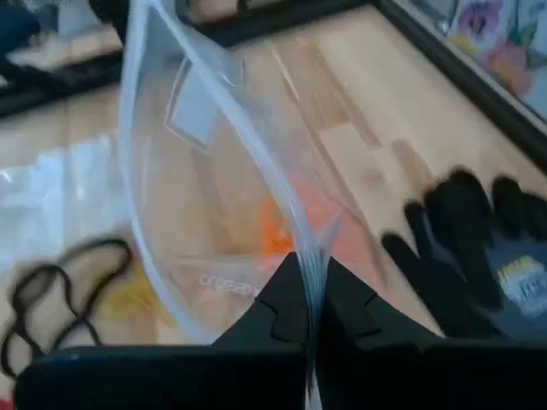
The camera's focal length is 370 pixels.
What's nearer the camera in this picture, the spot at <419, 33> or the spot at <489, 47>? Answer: Of the two, the spot at <419, 33> and the spot at <489, 47>, the one nearest the camera is the spot at <419, 33>.
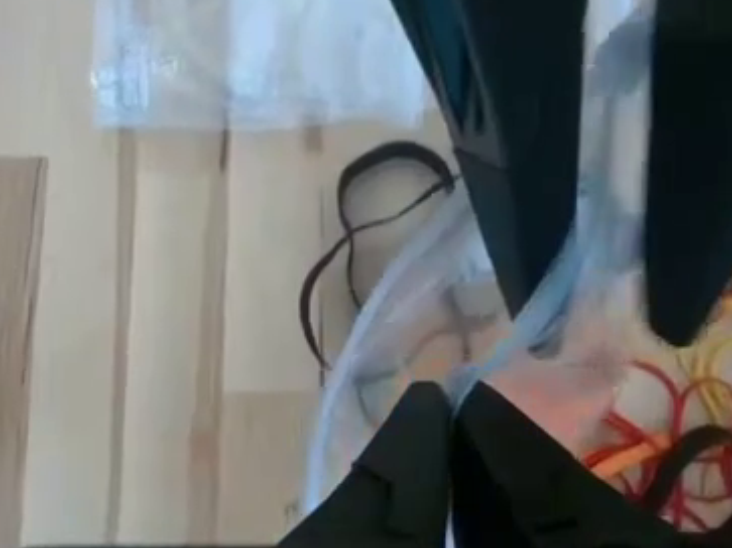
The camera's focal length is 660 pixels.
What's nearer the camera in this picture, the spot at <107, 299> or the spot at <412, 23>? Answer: Of the two, the spot at <107, 299> and the spot at <412, 23>, the one nearest the camera is the spot at <412, 23>.
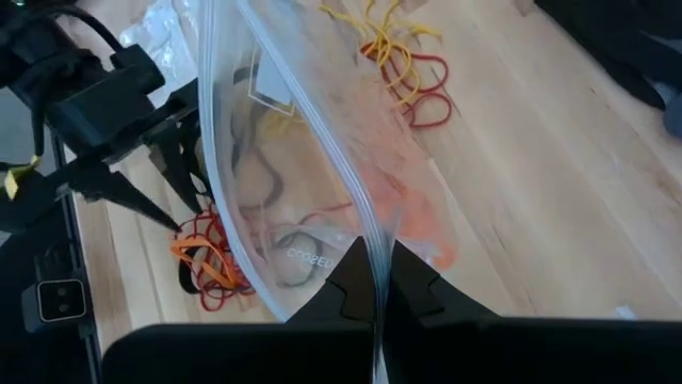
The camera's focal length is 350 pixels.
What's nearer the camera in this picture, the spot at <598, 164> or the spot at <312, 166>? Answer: Of the two, the spot at <598, 164> and the spot at <312, 166>, the one nearest the camera is the spot at <598, 164>.
